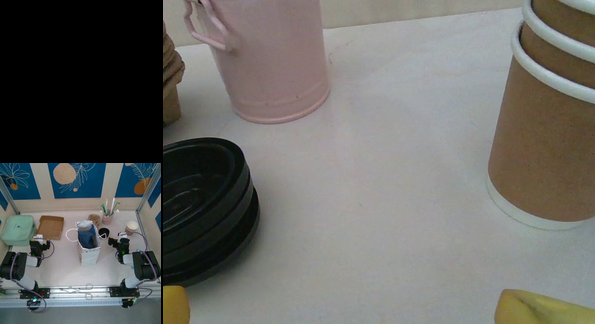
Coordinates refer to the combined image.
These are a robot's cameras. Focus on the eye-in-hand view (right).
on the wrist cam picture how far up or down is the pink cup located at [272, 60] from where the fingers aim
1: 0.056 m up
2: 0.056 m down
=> 1: 0.056 m up
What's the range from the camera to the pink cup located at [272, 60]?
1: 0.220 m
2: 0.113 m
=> 1: 0.220 m
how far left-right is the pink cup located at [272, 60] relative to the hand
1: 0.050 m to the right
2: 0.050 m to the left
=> 2: 0.050 m to the left
